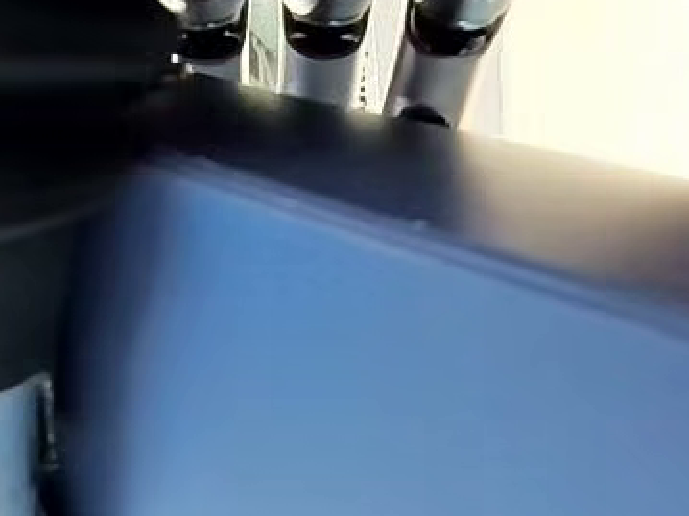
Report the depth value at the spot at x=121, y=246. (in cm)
6.3 cm
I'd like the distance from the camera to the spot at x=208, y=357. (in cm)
6.4 cm
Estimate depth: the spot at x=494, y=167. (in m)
0.077 m
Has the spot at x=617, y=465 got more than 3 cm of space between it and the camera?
yes
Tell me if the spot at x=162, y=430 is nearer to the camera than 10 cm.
yes
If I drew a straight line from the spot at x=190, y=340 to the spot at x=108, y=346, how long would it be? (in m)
0.013 m
